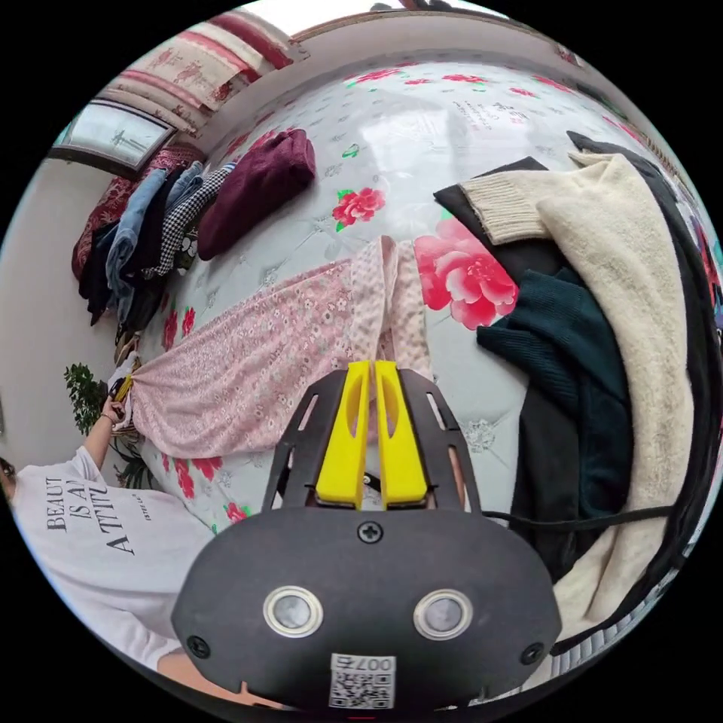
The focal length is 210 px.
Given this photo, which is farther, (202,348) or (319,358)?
(202,348)

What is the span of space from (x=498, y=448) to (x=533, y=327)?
11.8 cm

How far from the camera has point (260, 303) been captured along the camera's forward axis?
0.981 feet

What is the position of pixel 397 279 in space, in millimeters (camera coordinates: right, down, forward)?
(36, -94, 208)

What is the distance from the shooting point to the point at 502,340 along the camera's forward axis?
16.8 cm

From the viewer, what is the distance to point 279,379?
268mm

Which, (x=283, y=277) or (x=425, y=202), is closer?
(x=425, y=202)

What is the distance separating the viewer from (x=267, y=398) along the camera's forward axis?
273 mm

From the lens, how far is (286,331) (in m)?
0.27

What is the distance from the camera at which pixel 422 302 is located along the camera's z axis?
0.20m

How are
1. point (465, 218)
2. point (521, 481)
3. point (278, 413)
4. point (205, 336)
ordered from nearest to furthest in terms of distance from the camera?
point (521, 481) → point (465, 218) → point (278, 413) → point (205, 336)

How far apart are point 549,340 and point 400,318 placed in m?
0.14

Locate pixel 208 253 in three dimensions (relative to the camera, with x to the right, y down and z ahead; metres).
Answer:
(-0.340, -0.253, 0.348)

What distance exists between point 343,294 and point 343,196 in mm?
181

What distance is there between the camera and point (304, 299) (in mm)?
267

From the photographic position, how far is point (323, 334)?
251 mm

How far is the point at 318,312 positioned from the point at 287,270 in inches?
4.06

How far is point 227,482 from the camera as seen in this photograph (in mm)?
310

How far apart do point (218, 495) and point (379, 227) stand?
21.66 inches

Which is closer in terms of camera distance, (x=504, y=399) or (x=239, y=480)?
(x=504, y=399)

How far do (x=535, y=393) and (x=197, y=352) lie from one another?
0.55m

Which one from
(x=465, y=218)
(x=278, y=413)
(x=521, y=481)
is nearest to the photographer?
(x=521, y=481)

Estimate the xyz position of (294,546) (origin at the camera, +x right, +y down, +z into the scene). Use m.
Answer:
(-0.017, 0.045, 0.040)
